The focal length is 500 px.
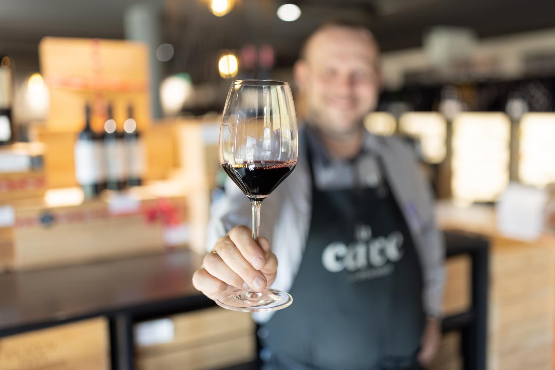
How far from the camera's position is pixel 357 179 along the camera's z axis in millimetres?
1610

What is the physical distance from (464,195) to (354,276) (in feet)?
17.8

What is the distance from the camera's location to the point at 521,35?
7.88 m

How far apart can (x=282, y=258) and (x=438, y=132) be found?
5634 millimetres

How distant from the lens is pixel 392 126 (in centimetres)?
730

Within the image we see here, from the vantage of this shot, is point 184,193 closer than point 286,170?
No

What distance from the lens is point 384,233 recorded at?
1.55 metres

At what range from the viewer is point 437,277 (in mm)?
1788

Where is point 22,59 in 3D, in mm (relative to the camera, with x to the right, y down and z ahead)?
(-6655, -3263, 12938)

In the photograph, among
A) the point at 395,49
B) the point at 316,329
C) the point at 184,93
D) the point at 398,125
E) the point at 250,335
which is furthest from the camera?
the point at 395,49

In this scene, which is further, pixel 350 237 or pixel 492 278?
pixel 492 278

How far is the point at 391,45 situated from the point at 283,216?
8.75 m

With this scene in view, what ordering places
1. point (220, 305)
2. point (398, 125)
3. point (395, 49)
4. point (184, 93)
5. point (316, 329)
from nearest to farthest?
point (220, 305)
point (316, 329)
point (184, 93)
point (398, 125)
point (395, 49)

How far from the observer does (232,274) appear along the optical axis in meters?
0.70

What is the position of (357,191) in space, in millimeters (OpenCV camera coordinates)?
(251, 20, 1561)

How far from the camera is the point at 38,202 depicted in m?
2.04

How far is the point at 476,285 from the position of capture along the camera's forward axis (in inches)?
91.4

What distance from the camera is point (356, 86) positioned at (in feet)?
5.18

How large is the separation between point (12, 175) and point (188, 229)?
2.51 ft

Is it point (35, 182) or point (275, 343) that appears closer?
point (275, 343)

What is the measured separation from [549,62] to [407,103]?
2.17 meters

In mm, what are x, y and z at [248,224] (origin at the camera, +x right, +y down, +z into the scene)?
(-62, 84, 1066)

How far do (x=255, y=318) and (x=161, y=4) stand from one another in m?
5.88
